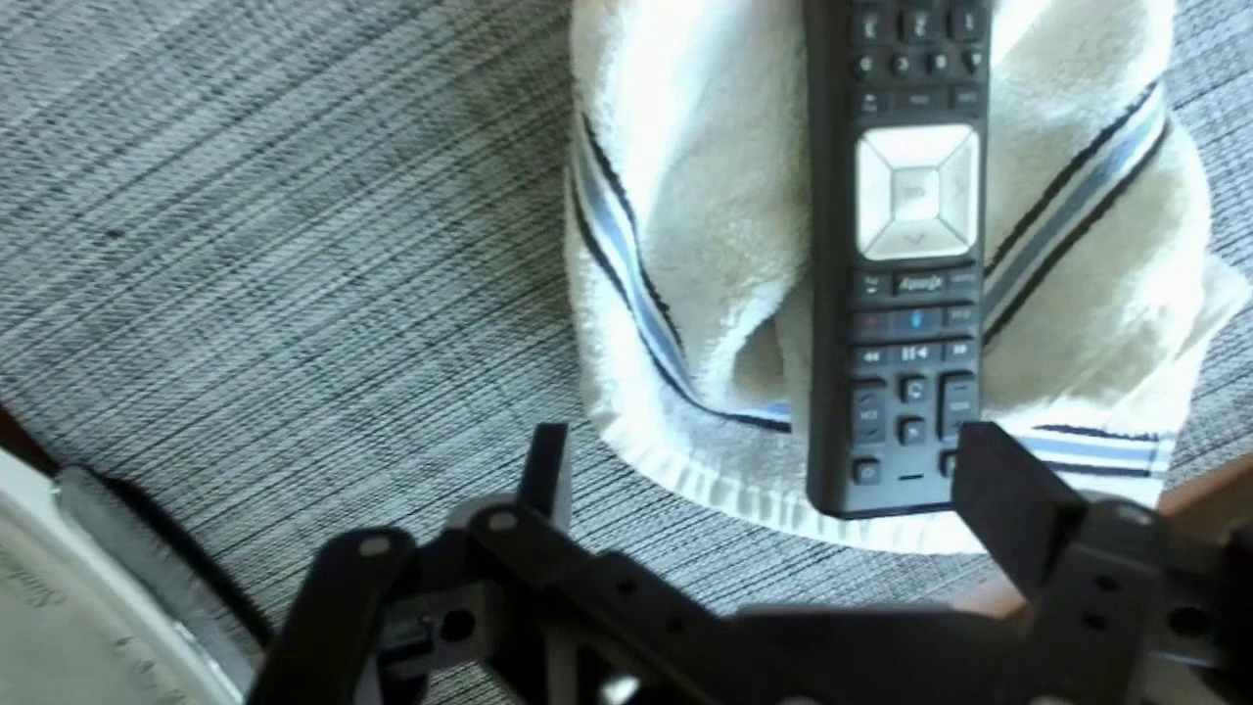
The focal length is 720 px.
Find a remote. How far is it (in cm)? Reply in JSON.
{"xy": [898, 50], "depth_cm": 17.5}
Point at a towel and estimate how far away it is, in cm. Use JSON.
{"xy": [1111, 300], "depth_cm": 19.9}
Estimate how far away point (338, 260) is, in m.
0.245
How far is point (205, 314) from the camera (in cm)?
25.0
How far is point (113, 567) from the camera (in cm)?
24.5
